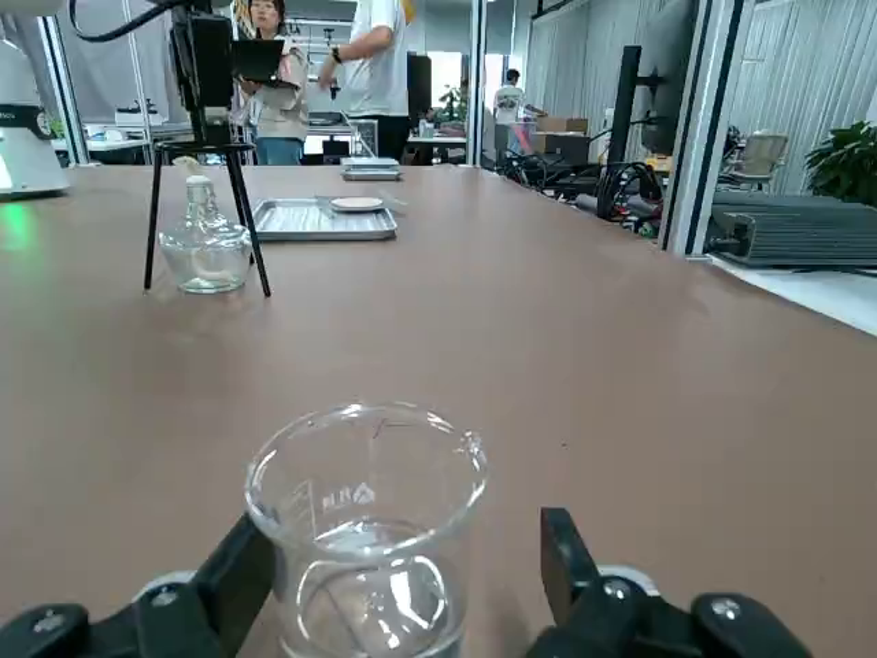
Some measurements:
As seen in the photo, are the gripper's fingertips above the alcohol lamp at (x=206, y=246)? No.
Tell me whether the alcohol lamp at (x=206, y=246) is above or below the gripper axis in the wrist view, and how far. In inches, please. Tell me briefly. Just 3.6 inches up.
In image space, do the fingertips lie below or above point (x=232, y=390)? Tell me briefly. The fingertips appear below point (x=232, y=390) in the image.
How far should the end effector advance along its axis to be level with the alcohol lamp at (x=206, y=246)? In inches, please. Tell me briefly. Estimated 12.3 inches.
